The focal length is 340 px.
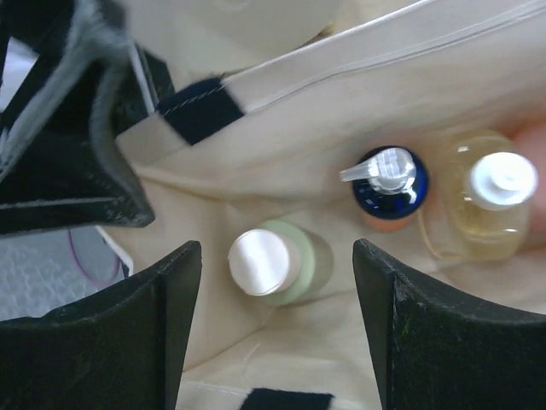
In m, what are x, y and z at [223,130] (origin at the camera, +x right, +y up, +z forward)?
(-0.030, 0.043, 0.183)

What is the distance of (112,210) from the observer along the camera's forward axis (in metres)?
0.152

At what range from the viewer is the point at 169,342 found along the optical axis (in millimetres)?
106

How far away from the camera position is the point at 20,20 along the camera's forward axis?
160mm

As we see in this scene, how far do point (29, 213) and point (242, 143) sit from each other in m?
0.112

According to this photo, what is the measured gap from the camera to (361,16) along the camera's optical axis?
0.407 metres

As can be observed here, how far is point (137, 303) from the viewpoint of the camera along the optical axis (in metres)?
0.084

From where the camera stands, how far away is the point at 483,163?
184 millimetres

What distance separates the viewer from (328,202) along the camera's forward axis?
386 mm

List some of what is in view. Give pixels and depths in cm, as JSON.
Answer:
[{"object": "yellowish bottle", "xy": [493, 205], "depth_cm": 18.3}, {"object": "pump bottle", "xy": [390, 181], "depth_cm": 20.3}, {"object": "green bottle", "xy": [273, 263], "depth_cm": 23.3}]

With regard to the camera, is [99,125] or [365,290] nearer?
[99,125]

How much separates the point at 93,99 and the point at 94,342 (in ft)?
0.193

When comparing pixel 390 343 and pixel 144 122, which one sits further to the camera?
pixel 144 122

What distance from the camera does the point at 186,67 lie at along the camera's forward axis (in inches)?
15.62

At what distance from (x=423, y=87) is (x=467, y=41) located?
3.2cm

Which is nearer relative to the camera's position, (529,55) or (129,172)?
(129,172)

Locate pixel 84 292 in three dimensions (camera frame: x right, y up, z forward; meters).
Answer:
(-0.265, -0.113, 0.452)

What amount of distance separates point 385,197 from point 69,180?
0.592 ft
